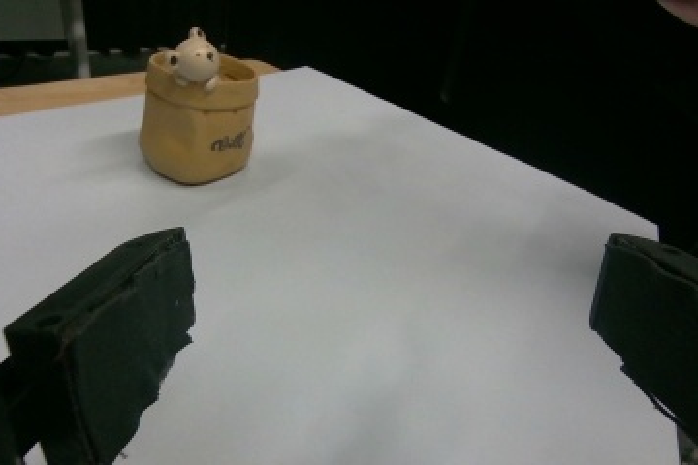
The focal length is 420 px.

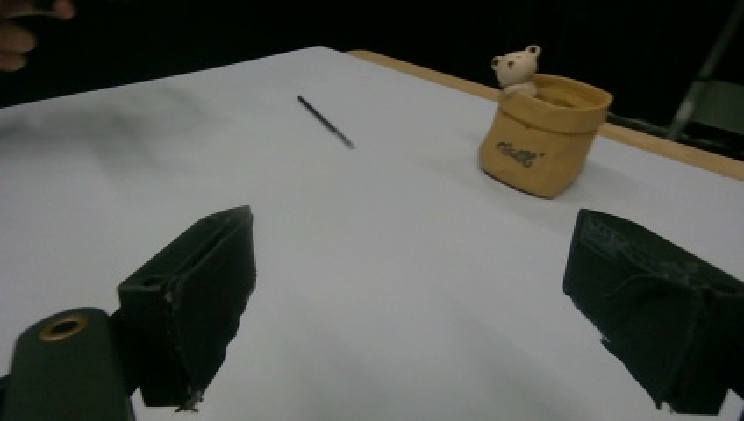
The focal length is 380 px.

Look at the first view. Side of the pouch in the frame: left.
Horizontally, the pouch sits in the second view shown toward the right.
